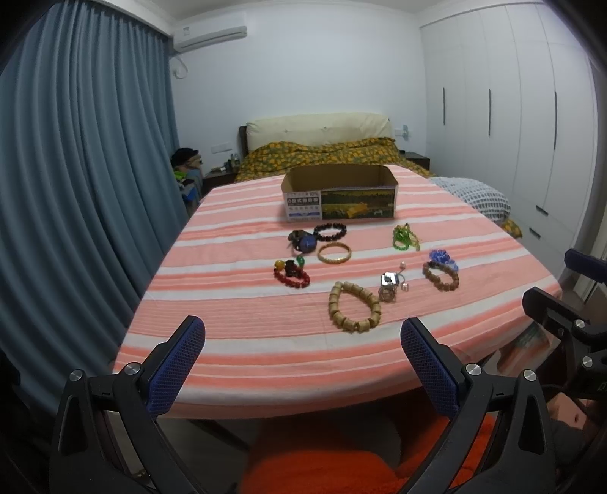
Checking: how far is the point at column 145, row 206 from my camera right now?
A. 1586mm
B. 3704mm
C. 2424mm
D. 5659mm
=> A.
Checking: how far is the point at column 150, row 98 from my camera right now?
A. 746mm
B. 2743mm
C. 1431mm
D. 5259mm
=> C.
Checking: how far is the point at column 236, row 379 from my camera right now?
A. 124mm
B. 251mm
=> B.
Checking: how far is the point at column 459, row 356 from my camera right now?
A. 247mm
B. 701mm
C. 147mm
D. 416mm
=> A.
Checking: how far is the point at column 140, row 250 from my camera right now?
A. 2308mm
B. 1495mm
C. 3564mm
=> B.
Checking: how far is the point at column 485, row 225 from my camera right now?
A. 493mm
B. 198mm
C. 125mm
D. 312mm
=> A.
